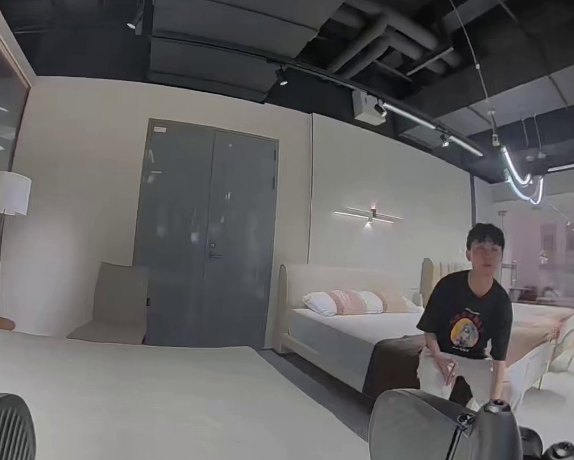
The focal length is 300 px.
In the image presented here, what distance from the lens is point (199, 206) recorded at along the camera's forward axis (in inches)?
115.91

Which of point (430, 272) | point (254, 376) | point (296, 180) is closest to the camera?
point (254, 376)

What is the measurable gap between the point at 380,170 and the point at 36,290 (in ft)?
14.124

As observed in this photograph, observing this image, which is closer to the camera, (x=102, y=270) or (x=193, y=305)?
(x=102, y=270)

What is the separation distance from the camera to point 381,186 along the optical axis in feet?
13.269

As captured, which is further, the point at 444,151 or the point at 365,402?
the point at 444,151

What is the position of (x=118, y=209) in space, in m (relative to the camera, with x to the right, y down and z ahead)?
(-1.576, -0.216, 2.569)

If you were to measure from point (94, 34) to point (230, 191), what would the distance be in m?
2.471

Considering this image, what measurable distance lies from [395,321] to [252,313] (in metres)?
1.458

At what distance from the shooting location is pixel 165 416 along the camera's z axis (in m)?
0.659

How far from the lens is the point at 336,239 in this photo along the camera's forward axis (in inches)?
143.24

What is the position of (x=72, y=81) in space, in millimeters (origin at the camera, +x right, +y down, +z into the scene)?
(-2144, -1642, 2414)

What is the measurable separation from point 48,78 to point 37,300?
2373 millimetres

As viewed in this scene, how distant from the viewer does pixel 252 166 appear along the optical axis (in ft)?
10.640

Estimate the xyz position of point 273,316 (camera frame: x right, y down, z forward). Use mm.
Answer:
(-123, 934, 3221)

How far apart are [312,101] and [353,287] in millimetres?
2289

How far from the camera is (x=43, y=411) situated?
1.611ft

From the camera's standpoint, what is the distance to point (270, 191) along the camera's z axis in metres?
3.315

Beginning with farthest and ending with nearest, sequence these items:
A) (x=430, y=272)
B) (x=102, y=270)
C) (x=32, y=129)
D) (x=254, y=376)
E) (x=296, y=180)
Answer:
(x=430, y=272), (x=296, y=180), (x=32, y=129), (x=102, y=270), (x=254, y=376)

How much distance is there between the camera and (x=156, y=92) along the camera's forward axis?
282.1 centimetres

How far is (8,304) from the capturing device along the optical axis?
1.947 metres

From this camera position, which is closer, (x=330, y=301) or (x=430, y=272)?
(x=330, y=301)

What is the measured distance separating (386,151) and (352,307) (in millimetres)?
2354
